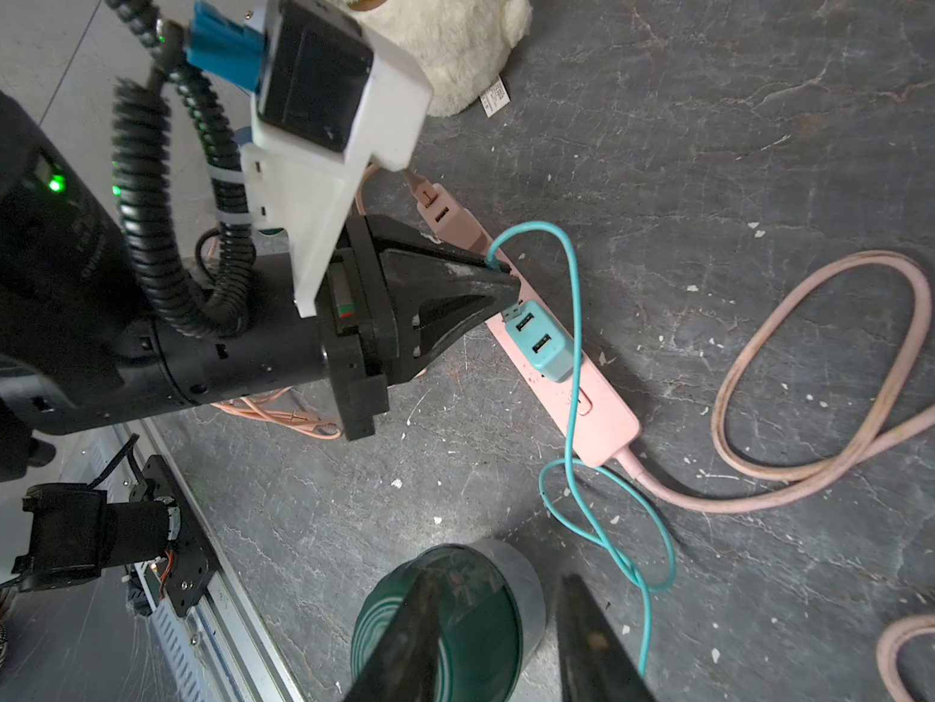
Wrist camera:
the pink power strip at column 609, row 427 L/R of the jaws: right
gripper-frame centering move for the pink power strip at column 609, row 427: right 67 mm / down 65 mm
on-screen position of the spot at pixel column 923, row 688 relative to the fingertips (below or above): below
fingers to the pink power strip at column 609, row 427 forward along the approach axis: 153 mm
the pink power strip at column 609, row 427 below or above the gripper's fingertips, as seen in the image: above
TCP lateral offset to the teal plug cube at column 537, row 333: right 19 mm
